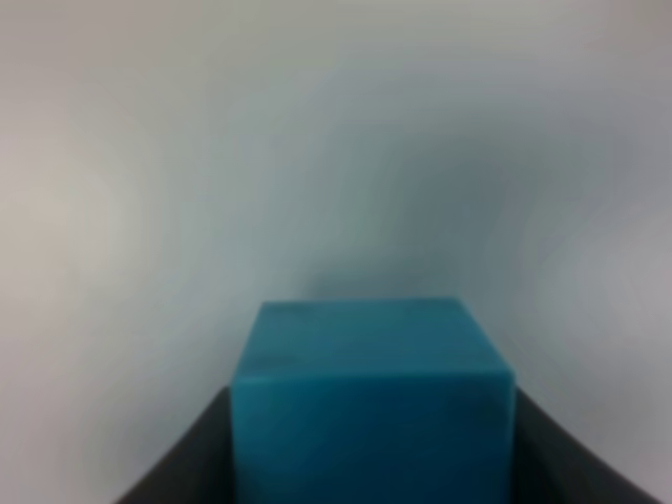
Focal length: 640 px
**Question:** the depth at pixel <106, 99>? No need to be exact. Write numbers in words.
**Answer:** Fifteen centimetres.

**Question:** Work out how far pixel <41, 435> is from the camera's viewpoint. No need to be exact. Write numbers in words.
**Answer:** Fifteen centimetres.

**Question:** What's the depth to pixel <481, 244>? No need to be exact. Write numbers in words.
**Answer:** Seventeen centimetres.

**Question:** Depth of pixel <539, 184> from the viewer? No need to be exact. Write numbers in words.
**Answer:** Seventeen centimetres.

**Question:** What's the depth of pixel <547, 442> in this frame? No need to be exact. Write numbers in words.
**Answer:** Eleven centimetres.

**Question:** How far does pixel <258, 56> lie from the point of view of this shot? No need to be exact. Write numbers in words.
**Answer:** Fifteen centimetres.

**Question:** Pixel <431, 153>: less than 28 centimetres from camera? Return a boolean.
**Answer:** True

